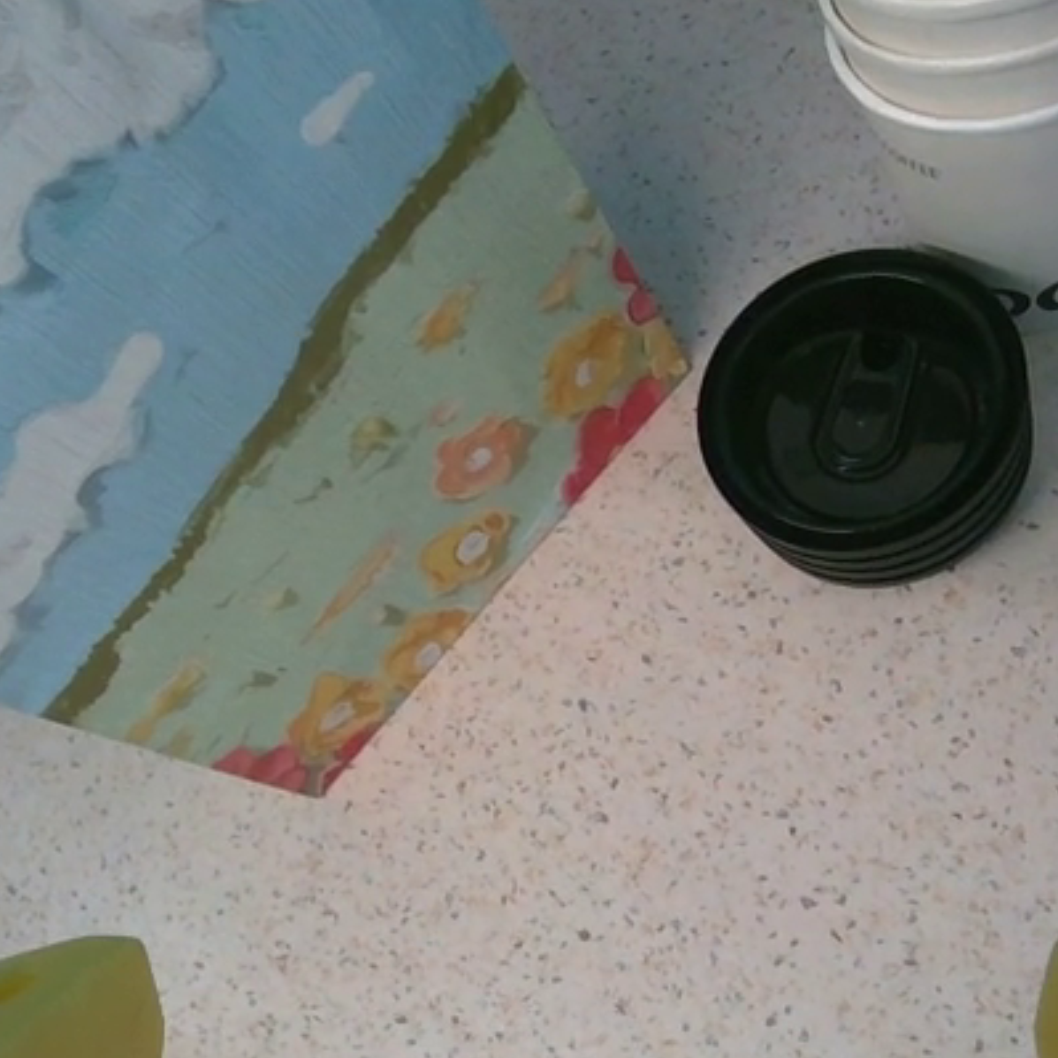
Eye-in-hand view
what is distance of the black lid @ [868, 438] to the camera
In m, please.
around 0.298 m
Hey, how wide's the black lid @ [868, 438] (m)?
around 0.088 m
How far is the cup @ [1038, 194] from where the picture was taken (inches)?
around 10.2 in
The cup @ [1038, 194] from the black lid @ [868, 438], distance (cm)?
around 7.5 cm
